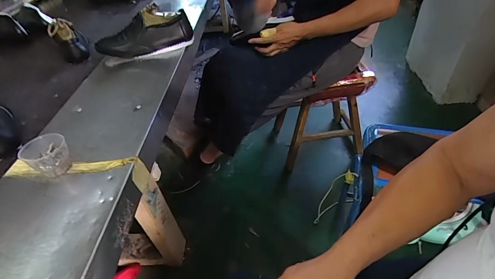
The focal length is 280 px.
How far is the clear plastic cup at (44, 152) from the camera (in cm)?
45.5
